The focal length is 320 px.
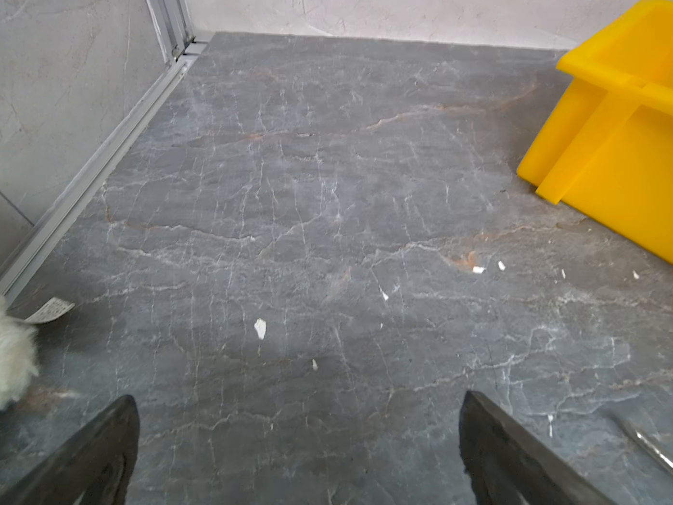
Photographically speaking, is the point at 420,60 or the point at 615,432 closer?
the point at 615,432

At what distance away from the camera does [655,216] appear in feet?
0.65

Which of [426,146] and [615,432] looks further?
[426,146]

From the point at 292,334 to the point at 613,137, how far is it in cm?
19.9

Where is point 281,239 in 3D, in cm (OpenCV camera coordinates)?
(-3.7, -0.8, 20.7)

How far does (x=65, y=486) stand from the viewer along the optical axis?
2.47 inches

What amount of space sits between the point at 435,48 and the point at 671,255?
0.867 ft

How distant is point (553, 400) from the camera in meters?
0.16

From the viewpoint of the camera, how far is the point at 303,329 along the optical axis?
17.5 centimetres

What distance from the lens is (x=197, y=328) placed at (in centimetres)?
17.2

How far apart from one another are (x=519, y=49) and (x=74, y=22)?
17.19 inches

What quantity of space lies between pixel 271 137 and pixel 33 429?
22.6 centimetres

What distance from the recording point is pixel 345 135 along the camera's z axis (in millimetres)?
266

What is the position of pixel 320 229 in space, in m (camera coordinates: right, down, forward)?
(-0.012, -0.015, 0.212)

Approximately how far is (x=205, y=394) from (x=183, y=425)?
1.5cm

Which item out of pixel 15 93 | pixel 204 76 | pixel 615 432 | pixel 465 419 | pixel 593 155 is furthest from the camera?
pixel 204 76

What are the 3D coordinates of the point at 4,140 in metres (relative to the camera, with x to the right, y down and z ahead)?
(-0.256, -0.080, 0.217)

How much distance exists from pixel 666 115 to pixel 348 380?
193 millimetres

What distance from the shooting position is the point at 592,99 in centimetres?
18.7

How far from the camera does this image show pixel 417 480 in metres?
0.14

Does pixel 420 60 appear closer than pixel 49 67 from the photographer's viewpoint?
No

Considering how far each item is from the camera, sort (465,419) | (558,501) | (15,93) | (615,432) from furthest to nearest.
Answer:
(15,93) > (615,432) > (465,419) > (558,501)

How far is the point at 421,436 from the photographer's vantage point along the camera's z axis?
0.15 metres
